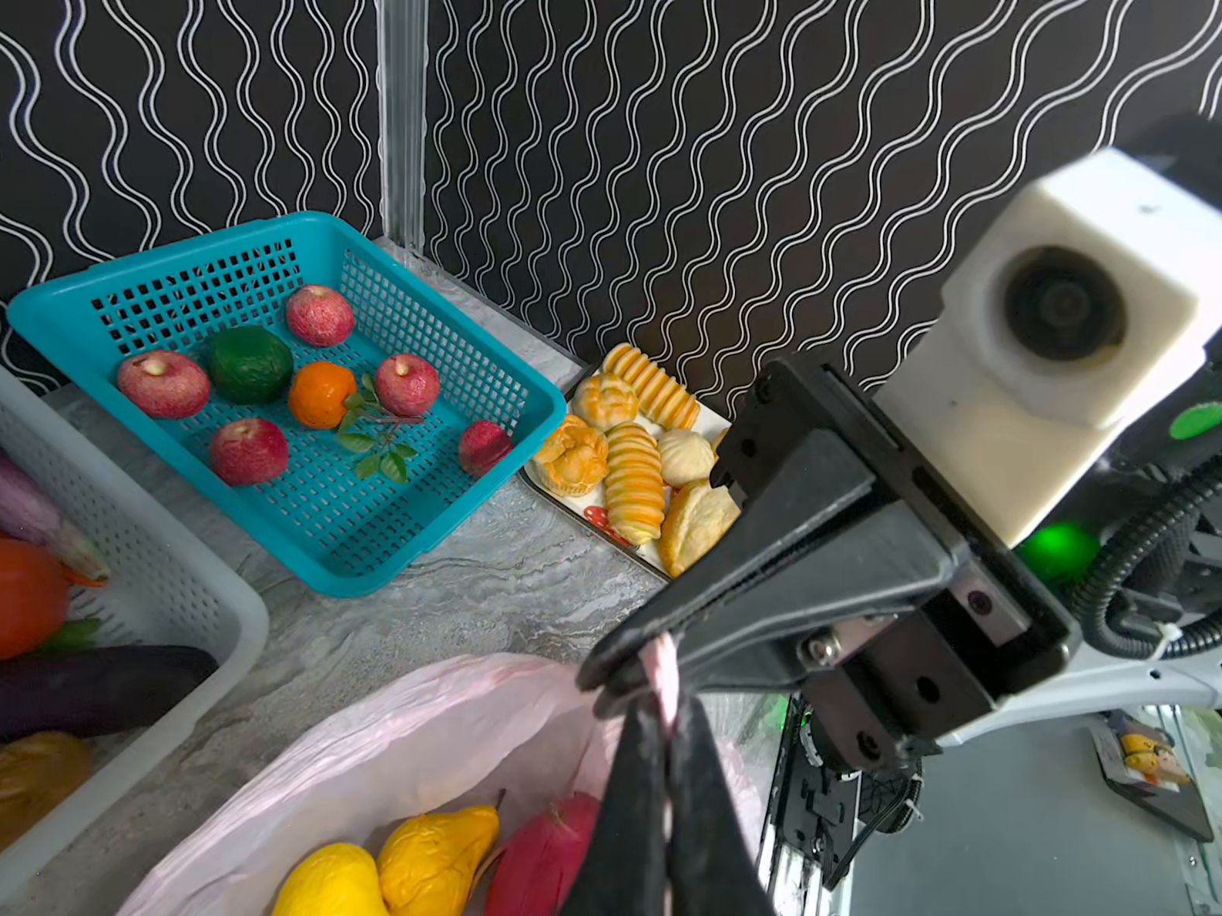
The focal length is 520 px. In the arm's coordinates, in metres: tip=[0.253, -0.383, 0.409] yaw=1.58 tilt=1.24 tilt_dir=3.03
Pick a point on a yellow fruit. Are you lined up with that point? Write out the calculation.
Yellow fruit: at (436, 849)
Spot straight below the gripper: (474, 896)
Gap right in the picture ≈ -0.031 m
Gap up in the picture ≈ 0.020 m
Picture right, in the arm's axes = (cos(yaw), sin(yaw)) = (cos(1.58), sin(1.58)) = (-0.009, 1.000)
Picture up, in the arm's axes = (-sin(yaw), cos(yaw)) = (-1.000, -0.009)
Move = gap right * picture right + gap up * picture up = -0.031 * (-0.009, 1.000) + 0.020 * (-1.000, -0.009) = (-0.020, -0.031) m
Goal = tip + move = (0.253, -0.383) + (-0.020, -0.031) = (0.233, -0.414) m
Length of the move = sqrt((-0.020)^2 + (-0.031)^2) = 0.037 m
Lined up (within 0.02 m)? 0.037 >= 0.02, so no
